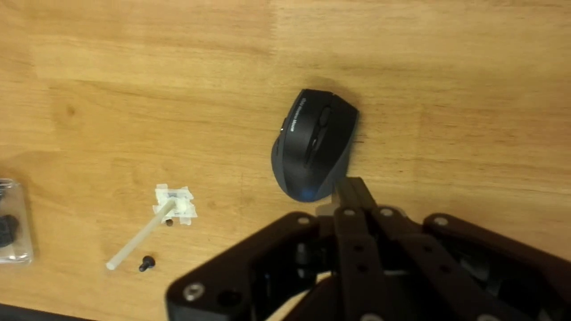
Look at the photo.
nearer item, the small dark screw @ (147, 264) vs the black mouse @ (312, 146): The black mouse
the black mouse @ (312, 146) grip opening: 6.2 cm
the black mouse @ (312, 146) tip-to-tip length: 10.1 cm
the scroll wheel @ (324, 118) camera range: 26.8 cm
